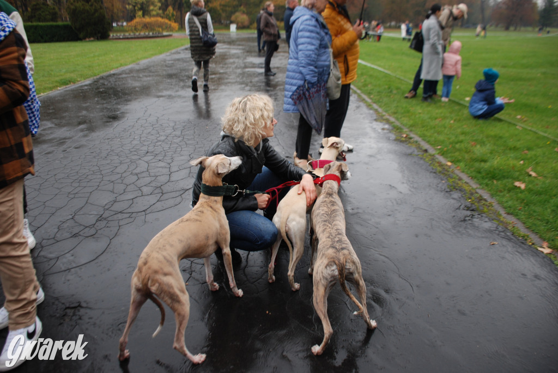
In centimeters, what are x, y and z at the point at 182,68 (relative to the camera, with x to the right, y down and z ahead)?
(-442, -540, 1437)

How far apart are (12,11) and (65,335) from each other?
2708 mm

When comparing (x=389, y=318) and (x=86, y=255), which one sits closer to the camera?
(x=389, y=318)

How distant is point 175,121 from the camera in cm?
766

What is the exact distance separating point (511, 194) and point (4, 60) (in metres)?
5.84

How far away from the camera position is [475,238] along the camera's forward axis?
3.86 m

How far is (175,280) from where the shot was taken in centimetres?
211

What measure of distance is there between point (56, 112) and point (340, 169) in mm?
8018

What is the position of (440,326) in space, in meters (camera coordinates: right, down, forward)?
(1.38, 1.20, 2.69)

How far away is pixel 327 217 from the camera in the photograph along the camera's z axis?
9.31 feet

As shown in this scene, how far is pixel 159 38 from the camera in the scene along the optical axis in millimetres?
32031

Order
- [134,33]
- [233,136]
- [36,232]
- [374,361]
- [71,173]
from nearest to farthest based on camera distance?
1. [374,361]
2. [233,136]
3. [36,232]
4. [71,173]
5. [134,33]

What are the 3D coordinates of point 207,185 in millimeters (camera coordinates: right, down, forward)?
(-618, -9, 2713)

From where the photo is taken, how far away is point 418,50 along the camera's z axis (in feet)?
30.2

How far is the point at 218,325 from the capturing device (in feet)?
8.78

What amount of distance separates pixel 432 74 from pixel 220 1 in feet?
174

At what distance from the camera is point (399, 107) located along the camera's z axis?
345 inches

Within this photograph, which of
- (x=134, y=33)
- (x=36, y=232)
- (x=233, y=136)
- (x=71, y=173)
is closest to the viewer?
(x=233, y=136)

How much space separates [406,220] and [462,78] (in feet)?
37.1

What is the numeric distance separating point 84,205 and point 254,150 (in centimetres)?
281

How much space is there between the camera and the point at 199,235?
96.9 inches

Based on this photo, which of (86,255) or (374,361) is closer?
(374,361)

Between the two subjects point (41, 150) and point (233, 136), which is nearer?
point (233, 136)
